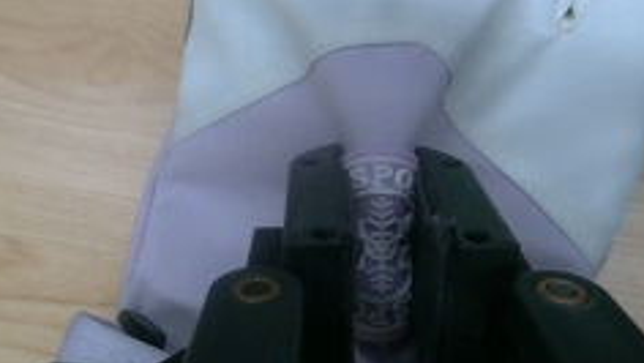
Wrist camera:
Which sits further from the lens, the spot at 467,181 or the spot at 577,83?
The spot at 577,83
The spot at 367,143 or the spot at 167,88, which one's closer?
The spot at 367,143
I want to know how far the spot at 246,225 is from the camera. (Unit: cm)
About 11.0cm
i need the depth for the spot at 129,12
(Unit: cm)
About 18.1cm
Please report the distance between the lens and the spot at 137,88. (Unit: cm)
About 17.1cm
